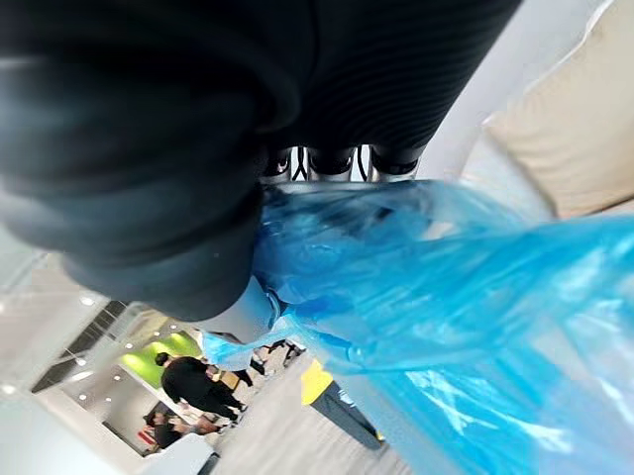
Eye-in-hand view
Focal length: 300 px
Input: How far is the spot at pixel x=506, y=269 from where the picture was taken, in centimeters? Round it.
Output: 7
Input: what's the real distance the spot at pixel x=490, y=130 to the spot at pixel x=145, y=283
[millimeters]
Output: 860
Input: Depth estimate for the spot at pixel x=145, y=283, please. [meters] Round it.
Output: 0.07
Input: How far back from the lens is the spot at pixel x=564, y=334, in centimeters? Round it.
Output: 7
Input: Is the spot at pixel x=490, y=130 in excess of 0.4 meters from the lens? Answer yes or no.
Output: yes
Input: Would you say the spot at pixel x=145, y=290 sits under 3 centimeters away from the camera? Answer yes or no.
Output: no
